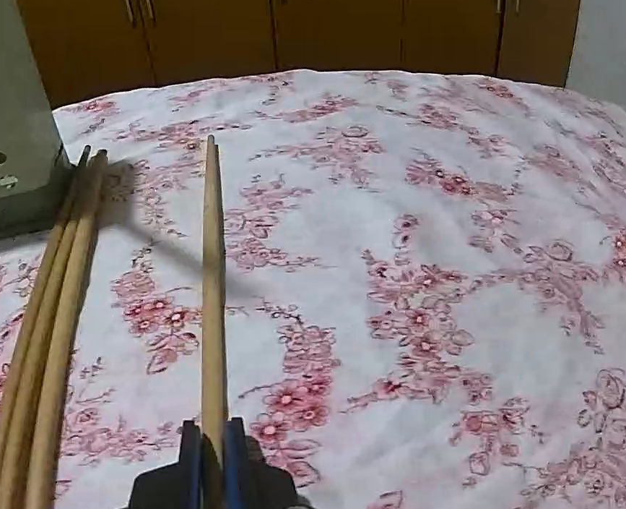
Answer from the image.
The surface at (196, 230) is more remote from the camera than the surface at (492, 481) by eight centimetres.
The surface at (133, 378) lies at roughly fourteen centimetres from the camera.
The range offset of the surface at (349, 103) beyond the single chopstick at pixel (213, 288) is thirteen centimetres.
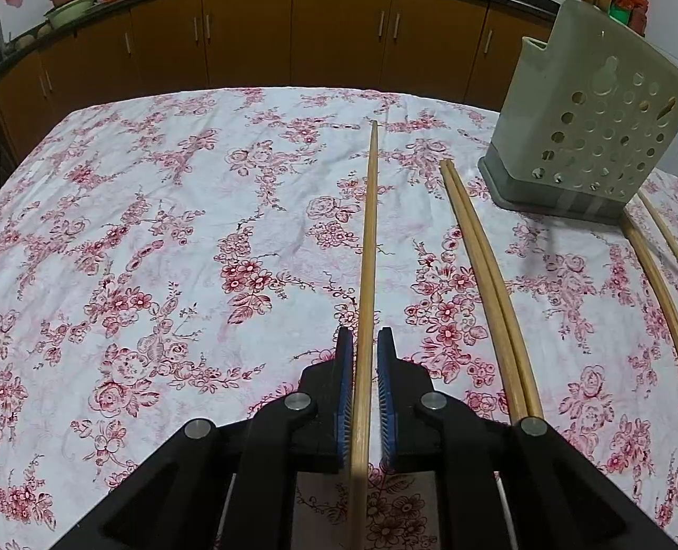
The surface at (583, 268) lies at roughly sixteen centimetres from the camera.
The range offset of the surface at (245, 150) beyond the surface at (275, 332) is eight centimetres.
